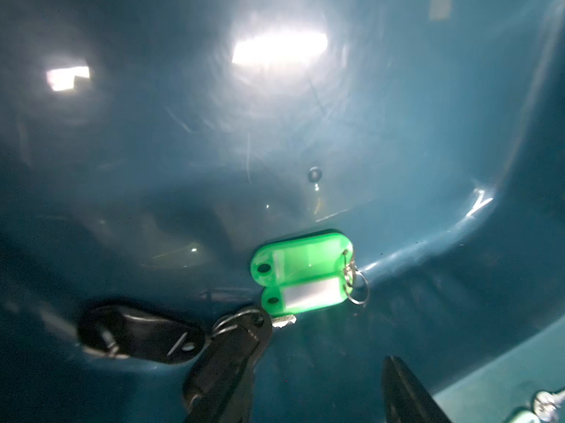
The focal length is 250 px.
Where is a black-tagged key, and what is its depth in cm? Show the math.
Location: (139, 335)
Edges: (138, 359), (144, 310)
Apparent size = sqrt((144 - 138)^2 + (359 - 310)^2) = 49 px
Physical size ≈ 2.1 cm
Depth = focal length * physical size / apparent size = 250 * 2.1 / 49 = 10.7 cm
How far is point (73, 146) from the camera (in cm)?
8.1
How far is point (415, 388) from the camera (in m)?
0.07
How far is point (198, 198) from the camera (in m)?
0.11
